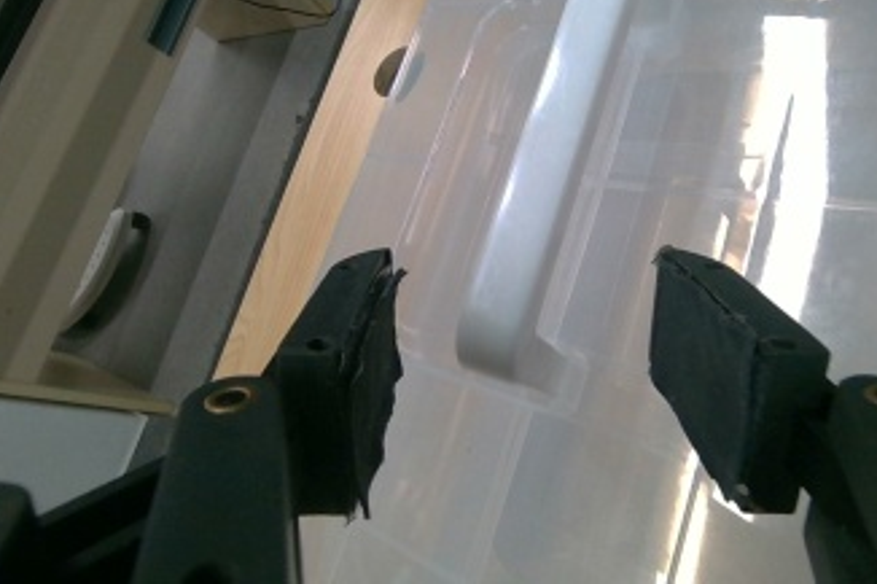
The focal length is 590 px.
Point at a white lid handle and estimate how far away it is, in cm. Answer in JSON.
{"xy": [542, 208], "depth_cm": 10.9}
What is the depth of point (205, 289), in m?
1.55
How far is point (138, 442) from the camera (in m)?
1.38
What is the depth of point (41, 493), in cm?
122.4
